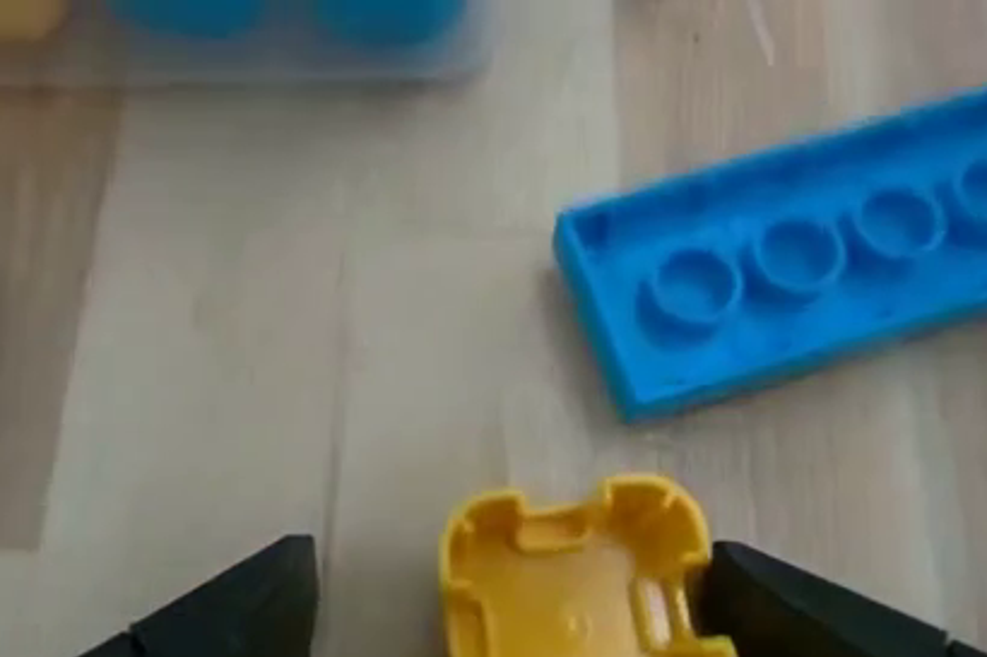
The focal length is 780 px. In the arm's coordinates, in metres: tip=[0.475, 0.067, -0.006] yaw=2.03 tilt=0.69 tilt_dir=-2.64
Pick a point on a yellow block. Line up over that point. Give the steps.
Yellow block: pixel (588, 624)
Spot straight below the gripper: (514, 569)
Offset right in the image ≈ 0.009 m
Offset up in the image ≈ -0.009 m
Image right, in the arm's axes = (cos(yaw), sin(yaw)) = (cos(2.03), sin(2.03)) = (-0.443, 0.896)
Image up, in the arm's axes = (-sin(yaw), cos(yaw)) = (-0.896, -0.443)
Move = offset right * image right + offset up * image up = 0.009 * (-0.443, 0.896) + (-0.009) * (-0.896, -0.443) = (0.004, 0.012) m
Target = tip + move = (0.475, 0.067) + (0.004, 0.012) = (0.479, 0.079) m
Distance to move = sqrt(0.004^2 + 0.012^2) = 0.013 m
Already lined up (within 0.02 m)? 0.013 < 0.02, so yes
